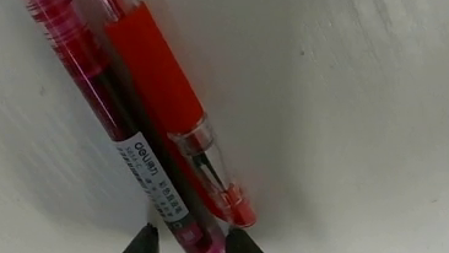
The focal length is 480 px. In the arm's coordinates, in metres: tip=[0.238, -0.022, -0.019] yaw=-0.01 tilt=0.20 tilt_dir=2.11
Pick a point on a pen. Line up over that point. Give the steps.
Pen: pixel (162, 86)
Going straight down, the gripper lands at: (191, 239)
Gap right in the picture: about -0.005 m
Gap up in the picture: about 0.058 m
Picture right, in the arm's axes = (cos(yaw), sin(yaw)) = (cos(-0.01), sin(-0.01)) = (1.000, -0.010)
Picture up, in the arm's axes = (-sin(yaw), cos(yaw)) = (0.010, 1.000)
Move = gap right * picture right + gap up * picture up = -0.005 * (1.000, -0.010) + 0.058 * (0.010, 1.000) = (-0.004, 0.058) m
Target = tip + move = (0.238, -0.022) + (-0.004, 0.058) = (0.234, 0.036) m
Distance to move = sqrt((-0.004)^2 + 0.058^2) = 0.058 m
Lined up before the move (within 0.02 m)? 0.058 >= 0.02, so no
